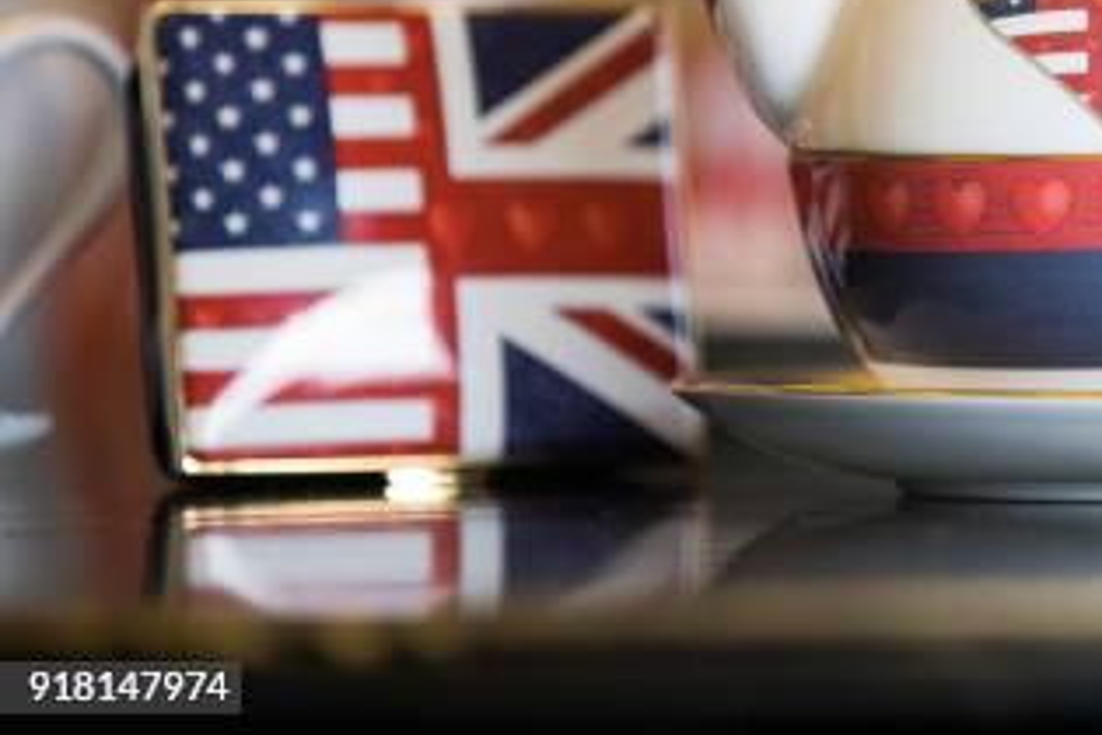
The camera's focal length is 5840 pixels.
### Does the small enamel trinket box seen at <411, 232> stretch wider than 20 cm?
No

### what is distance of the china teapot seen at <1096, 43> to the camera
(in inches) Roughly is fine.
40 in

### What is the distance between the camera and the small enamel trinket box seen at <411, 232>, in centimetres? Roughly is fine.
110 cm

